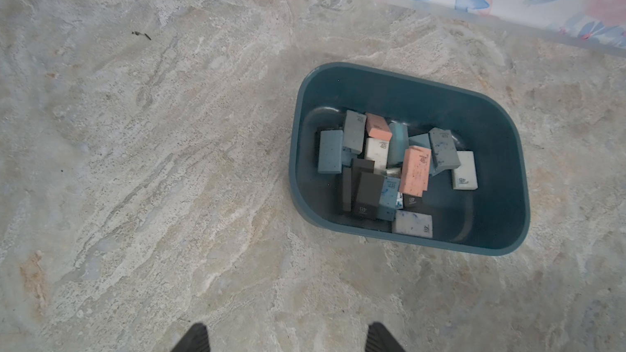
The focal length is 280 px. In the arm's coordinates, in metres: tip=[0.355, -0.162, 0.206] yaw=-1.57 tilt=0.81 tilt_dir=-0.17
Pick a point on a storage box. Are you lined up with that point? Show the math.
Storage box: pixel (404, 96)
Going straight down, the gripper lands at: (257, 296)
Gap right in the picture ≈ 0.157 m
Gap up in the picture ≈ 0.197 m
Picture right, in the arm's axes = (cos(yaw), sin(yaw)) = (cos(-1.57), sin(-1.57)) = (0.001, -1.000)
Picture up, in the arm's axes = (-sin(yaw), cos(yaw)) = (1.000, 0.001)
Move = gap right × picture right + gap up × picture up = 0.157 × (0.001, -1.000) + 0.197 × (1.000, 0.001) = (0.197, -0.157) m
Goal = tip + move = (0.355, -0.162) + (0.197, -0.157) = (0.552, -0.319) m
Distance to move = √(0.197² + (-0.157)²) = 0.252 m
Lined up (within 0.02 m)? 0.252 ≥ 0.02, so no
